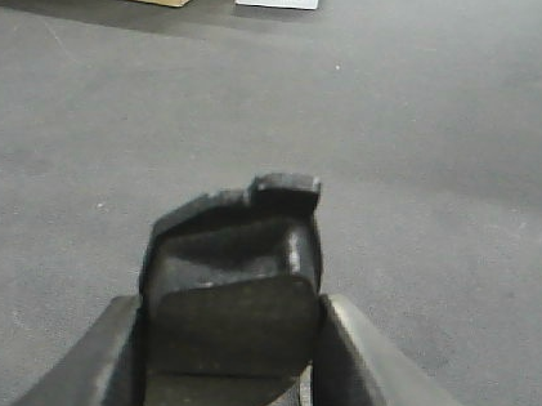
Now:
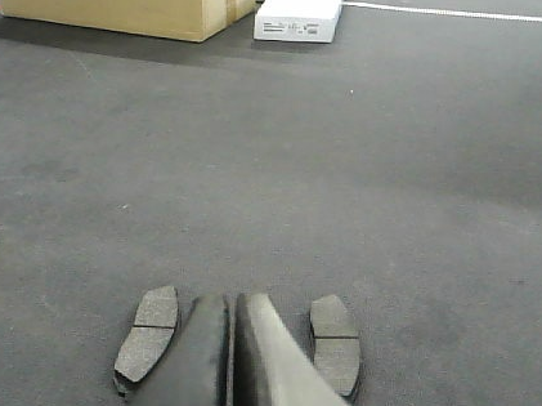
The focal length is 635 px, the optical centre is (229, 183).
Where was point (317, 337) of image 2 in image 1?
hidden
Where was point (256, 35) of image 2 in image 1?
[238, 0]
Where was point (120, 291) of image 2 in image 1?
[96, 306]
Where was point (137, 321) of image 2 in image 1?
hidden
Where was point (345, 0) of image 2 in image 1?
out of view
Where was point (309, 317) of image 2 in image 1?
hidden
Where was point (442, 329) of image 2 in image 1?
[430, 350]
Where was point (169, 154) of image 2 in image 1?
[147, 141]
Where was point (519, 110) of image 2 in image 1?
[510, 92]
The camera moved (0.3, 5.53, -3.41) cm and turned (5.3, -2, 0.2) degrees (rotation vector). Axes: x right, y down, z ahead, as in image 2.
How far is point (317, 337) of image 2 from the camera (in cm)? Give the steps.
Match in image 1: hidden, so can't triangulate
Depth by eye ≈ 47.1 cm
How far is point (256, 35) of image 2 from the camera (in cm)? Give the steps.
Match in image 1: (238, 0)
Lens distortion: small
With the camera's turn undone = (238, 0) rotated by (-5.3, 2, -0.2) degrees = (259, 62)
Disparity in y = 62 - 35 = 27 px
Pixels from centre = 62 - 183 = -121 px
Depth = (focal length * move down - pixels from centre * move ahead) / disparity = (635 * 5.53 - (-121) * (-3.41)) / 27 = (3511.55 - 412.61) / 27 = 3098.94 / 27 = 114.8 cm
